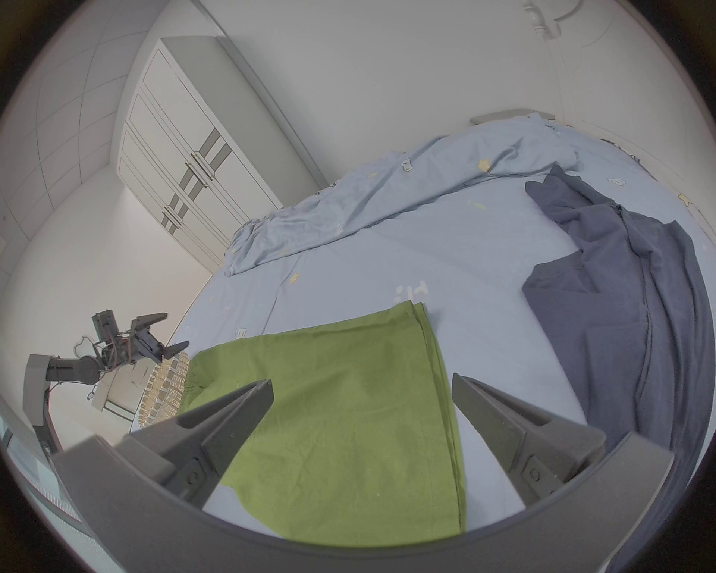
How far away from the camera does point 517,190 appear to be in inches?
11.40

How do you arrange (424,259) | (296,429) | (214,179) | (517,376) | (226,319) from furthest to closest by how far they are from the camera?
(214,179) > (226,319) > (424,259) > (296,429) > (517,376)

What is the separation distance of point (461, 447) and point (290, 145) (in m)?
1.738

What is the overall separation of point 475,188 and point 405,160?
0.207 meters

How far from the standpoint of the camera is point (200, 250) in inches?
65.03

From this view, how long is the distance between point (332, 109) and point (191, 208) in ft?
4.430

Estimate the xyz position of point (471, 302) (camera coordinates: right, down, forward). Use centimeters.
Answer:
(13.9, 1.9, 21.3)

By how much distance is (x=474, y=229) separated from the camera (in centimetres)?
28.5

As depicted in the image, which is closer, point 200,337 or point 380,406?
point 380,406

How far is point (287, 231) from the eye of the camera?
617mm

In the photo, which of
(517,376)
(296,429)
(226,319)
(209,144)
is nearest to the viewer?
(517,376)

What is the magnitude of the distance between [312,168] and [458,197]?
138.4 centimetres

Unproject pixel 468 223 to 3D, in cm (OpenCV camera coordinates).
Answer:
(19.6, -11.2, 30.0)

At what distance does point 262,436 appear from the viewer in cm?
19.3

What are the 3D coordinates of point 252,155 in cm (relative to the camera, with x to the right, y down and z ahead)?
(-61.6, -77.5, 91.4)

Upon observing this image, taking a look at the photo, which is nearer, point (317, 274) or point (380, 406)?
point (380, 406)

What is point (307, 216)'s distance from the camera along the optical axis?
56.2 centimetres

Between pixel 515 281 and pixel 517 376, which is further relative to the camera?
pixel 515 281

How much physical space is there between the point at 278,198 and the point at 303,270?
0.867m

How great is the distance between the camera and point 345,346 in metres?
0.232

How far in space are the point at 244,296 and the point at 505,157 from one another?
2.614 ft

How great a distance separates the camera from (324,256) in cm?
46.2

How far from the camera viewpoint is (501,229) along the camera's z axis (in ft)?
0.838
